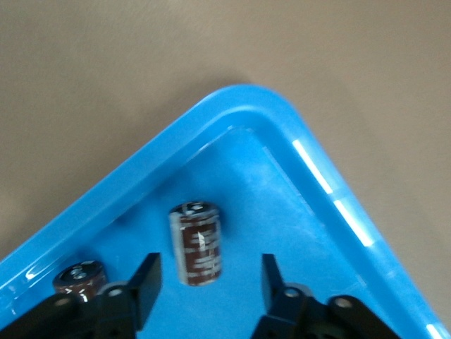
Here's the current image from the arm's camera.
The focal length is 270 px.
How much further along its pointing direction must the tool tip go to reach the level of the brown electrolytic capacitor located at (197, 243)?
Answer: 0.8 cm
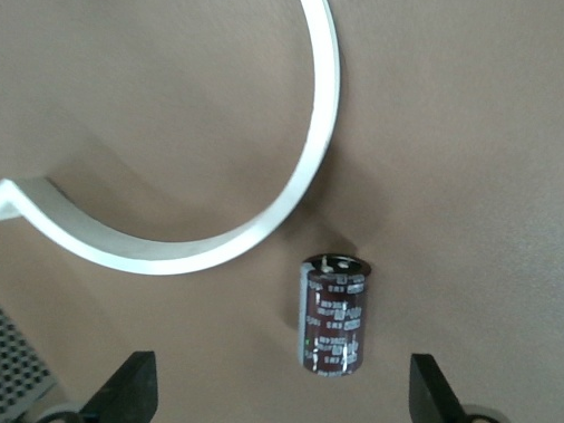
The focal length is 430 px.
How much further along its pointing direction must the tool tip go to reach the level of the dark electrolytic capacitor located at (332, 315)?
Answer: 1.8 cm
